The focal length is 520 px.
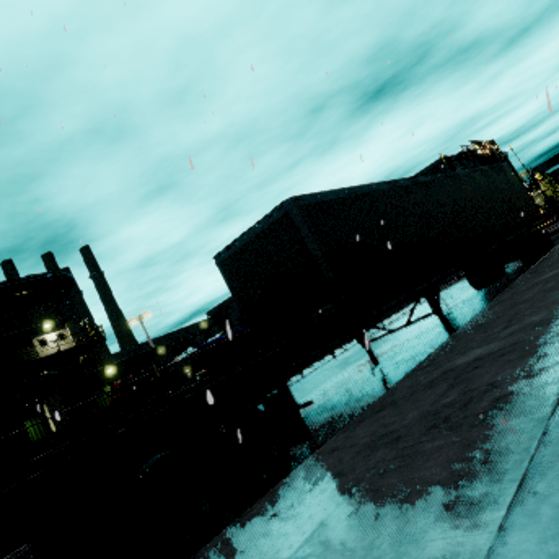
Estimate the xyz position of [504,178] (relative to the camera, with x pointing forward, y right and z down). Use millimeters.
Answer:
(20924, 8402, -3902)

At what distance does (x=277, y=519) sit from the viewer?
12.9ft

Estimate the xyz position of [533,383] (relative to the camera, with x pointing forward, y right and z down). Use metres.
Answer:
(4.17, 1.85, 0.77)

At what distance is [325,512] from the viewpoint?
141 inches

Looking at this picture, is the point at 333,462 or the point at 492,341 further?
the point at 492,341

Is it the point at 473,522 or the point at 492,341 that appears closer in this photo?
the point at 473,522

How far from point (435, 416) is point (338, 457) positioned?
3.05 ft

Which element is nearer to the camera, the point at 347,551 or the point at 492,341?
the point at 347,551

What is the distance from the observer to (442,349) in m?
7.95

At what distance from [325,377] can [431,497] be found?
45.6 ft

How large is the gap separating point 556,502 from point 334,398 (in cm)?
995

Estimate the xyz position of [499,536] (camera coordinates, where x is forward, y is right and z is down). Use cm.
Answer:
(227, 86, 103)

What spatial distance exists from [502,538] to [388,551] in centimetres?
60

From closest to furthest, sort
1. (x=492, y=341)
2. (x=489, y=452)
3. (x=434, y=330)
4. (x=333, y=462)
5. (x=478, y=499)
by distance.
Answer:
(x=478, y=499) → (x=489, y=452) → (x=333, y=462) → (x=492, y=341) → (x=434, y=330)

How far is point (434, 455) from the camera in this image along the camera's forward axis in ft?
12.0

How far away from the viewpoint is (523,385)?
425 cm

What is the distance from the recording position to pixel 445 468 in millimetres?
3343

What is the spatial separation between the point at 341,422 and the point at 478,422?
5296 mm

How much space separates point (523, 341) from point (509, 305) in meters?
3.45

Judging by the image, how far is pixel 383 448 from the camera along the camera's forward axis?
439cm

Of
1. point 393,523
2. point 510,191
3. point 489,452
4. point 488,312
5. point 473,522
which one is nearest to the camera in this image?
point 473,522

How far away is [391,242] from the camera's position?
1234 cm

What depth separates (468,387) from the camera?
5.03 metres
